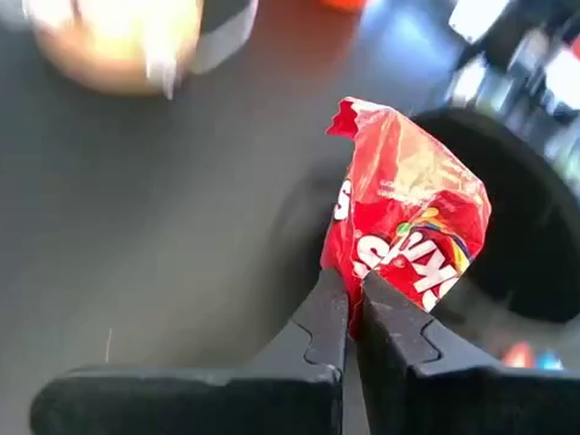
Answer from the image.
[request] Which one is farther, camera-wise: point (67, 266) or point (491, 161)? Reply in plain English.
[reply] Point (491, 161), I'd say.
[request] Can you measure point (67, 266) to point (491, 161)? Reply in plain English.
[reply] The distance is about 333 millimeters.
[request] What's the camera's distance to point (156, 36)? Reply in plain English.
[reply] Its depth is about 328 millimeters.
